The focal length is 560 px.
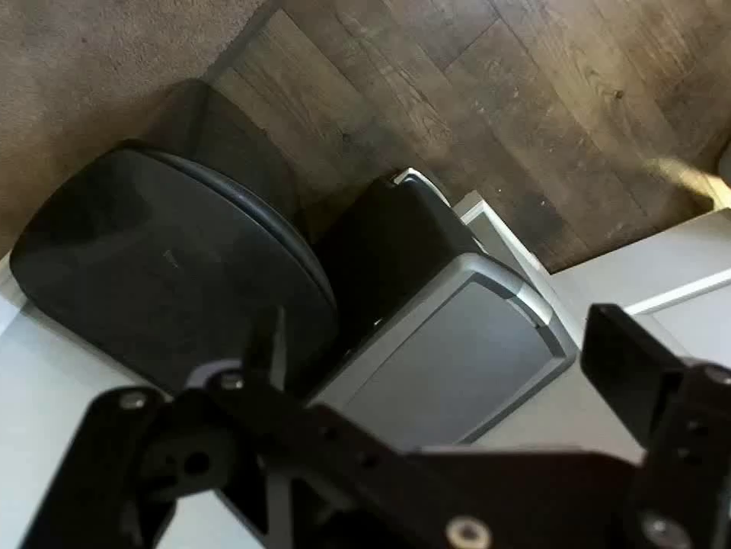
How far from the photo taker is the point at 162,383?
779 mm

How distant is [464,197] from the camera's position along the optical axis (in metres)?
1.324

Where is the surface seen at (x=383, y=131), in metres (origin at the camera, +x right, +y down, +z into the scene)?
(0.038, -0.313, 1.230)

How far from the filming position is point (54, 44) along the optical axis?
1.050m

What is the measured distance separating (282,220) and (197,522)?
0.418 meters

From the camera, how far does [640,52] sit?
1.213m

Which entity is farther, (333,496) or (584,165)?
(584,165)

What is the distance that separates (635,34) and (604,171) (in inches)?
11.60

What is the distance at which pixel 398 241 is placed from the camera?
2.993ft

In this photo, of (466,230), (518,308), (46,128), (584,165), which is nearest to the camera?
(518,308)

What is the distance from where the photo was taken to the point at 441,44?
115.2 centimetres

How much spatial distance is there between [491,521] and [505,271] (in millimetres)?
689

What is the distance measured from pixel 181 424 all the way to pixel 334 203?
1.212 metres

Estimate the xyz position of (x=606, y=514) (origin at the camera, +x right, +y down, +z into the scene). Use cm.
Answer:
(3.6, 3.6, 8.5)

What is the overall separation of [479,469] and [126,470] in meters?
0.057

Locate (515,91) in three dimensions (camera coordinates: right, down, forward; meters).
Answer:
(0.320, -0.391, 1.219)

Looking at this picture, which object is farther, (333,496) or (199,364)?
(199,364)

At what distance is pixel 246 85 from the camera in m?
1.153

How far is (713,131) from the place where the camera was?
132.9 cm

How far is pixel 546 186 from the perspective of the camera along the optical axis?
133.8cm

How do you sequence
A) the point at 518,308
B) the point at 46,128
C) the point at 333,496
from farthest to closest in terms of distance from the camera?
the point at 46,128, the point at 518,308, the point at 333,496

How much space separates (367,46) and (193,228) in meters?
0.672

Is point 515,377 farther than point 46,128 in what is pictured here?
No
